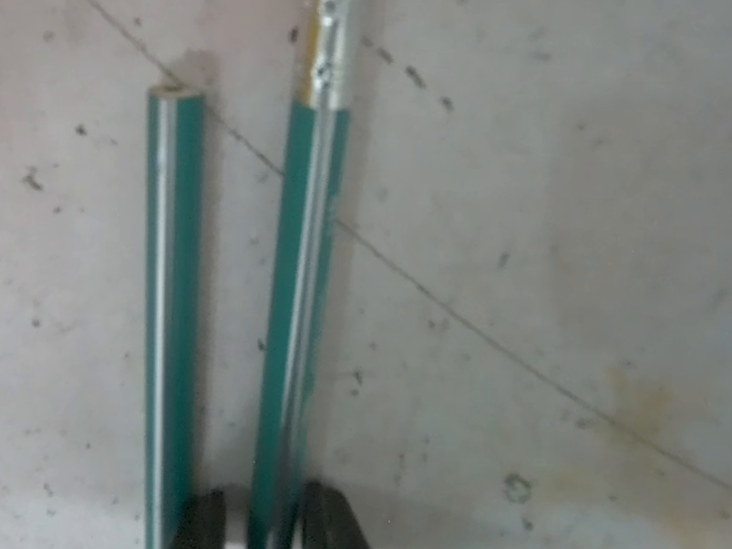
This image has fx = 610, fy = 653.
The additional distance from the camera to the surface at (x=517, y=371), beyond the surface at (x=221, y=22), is 2cm.
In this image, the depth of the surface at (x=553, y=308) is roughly 9cm.
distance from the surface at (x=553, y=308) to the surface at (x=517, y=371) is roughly 1cm
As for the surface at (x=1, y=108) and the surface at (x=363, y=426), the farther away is the surface at (x=363, y=426).
